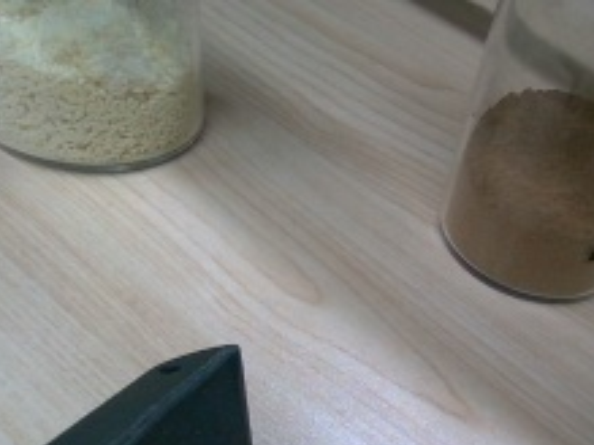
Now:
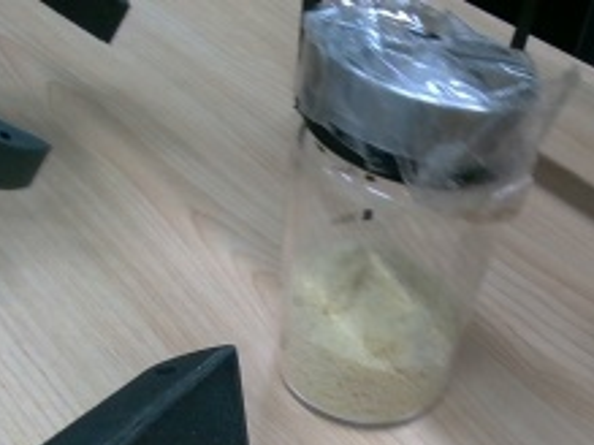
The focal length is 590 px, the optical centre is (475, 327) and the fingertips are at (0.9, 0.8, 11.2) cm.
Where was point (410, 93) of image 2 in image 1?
out of view
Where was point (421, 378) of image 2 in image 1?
[132, 98]
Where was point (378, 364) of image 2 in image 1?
[60, 71]
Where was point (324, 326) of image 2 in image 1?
out of view
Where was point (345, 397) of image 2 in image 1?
[40, 125]
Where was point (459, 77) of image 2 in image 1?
out of view
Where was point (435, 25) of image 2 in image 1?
out of view
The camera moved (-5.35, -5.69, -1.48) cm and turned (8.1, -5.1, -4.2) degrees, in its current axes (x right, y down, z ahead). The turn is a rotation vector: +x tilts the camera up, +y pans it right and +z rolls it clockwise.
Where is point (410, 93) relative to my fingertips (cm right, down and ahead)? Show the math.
In image 1: out of view, so can't triangulate
Depth ~ 11.8 cm
Right of the camera = (x - centre x) * depth / focal length = (410 - 475) * 11.8 / 590 = -1.3 cm
Down from the camera = (y - centre y) * depth / focal length = (93 - 327) * 11.8 / 590 = -4.7 cm
Offset = (right, down, depth) - fingertips = (-1.3, -4.7, 11.8) - (0.9, 0.8, 11.2) = (-2.2, -5.5, 0.6) cm
Between the fingers? no
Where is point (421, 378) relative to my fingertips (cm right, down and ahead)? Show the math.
In image 1: (132, 98)
Lens distortion: small
Without the rotation = (132, 98) rotated by (-8.1, 5.1, 4.2) degrees = (225, 177)
Disparity in y = 177 - 378 = -201 px
Pixels from centre = 177 - 327 = -150 px
Depth = (focal length * move down - pixels from centre * move ahead) / disparity = (590 * (-5.69) - (-150) * (-1.48)) / (-201) = (-3357.1 - 222) / (-201) = -3579.1 / (-201) = 17.8 cm
Right of the camera = (x - centre x) * depth / focal length = (421 - 475) * 17.8 / 590 = -1.6 cm
Down from the camera = (y - centre y) * depth / focal length = (378 - 327) * 17.8 / 590 = 1.5 cm
Offset = (right, down, depth) - fingertips = (-1.6, 1.5, 17.8) - (0.9, 0.8, 11.2) = (-2.5, 0.7, 6.6) cm
Between the fingers? no
